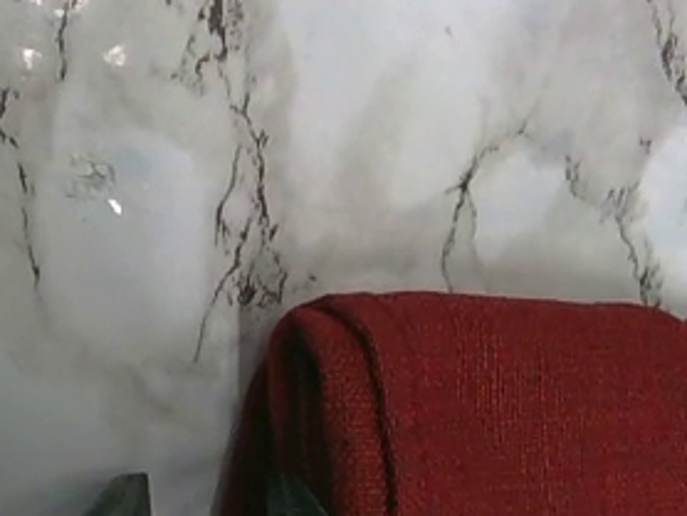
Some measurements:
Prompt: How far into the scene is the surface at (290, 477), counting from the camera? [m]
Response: Roughly 0.138 metres.

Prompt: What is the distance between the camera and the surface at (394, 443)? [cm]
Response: It's roughly 13.5 centimetres from the lens.

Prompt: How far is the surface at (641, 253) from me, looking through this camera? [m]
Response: 0.185 metres.

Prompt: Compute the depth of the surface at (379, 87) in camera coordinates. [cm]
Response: It's about 15.3 centimetres away.

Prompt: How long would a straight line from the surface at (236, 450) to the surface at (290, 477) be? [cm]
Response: Best guess: 1.8 centimetres.

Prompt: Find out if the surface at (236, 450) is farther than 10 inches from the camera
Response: no

